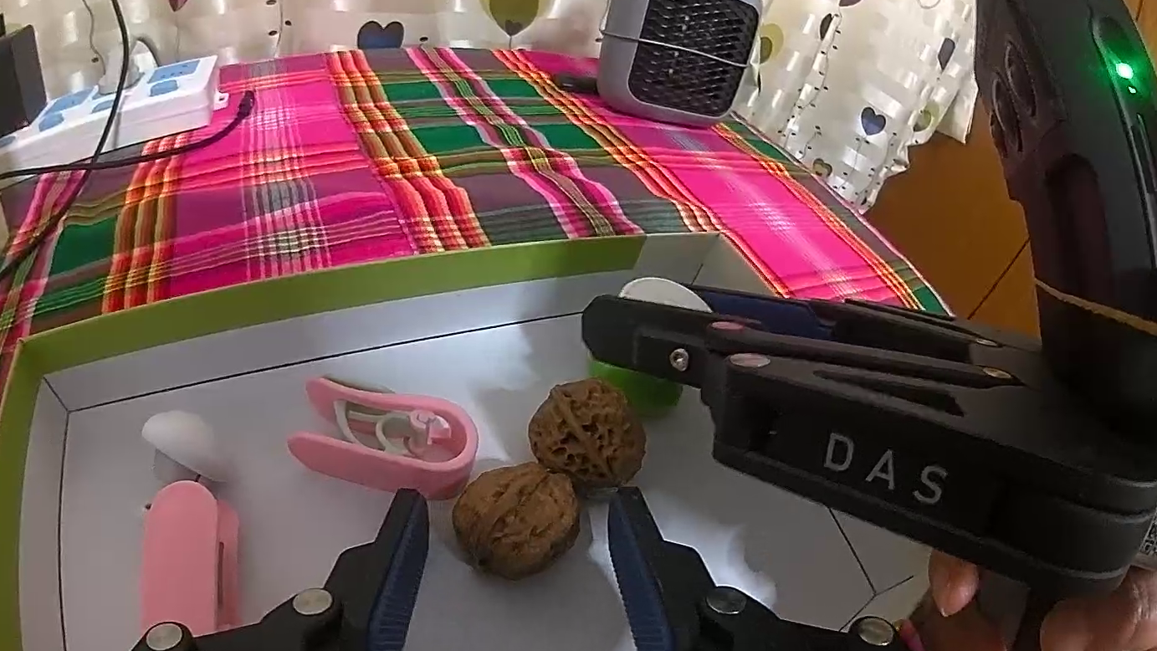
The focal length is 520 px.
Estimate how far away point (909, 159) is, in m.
0.701
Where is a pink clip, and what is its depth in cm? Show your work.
Position in the image: (393, 443)
Edge pixels: (374, 488), (392, 393)
Size in pixels = √((392 - 374)² + (488 - 393)²) = 97 px
True size ≈ 2.5 cm
Distance from the camera = focal length × true size / size in pixels = 520 × 2.5 / 97 = 13.4 cm
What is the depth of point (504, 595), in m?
0.120
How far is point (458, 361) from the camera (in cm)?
16.1
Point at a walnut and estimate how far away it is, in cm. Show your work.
Position in the image: (514, 519)
Edge pixels: (458, 538), (577, 502)
Size in pixels = √((577 - 458)² + (538 - 502)²) = 124 px
True size ≈ 2.9 cm
Distance from the camera = focal length × true size / size in pixels = 520 × 2.9 / 124 = 12.2 cm
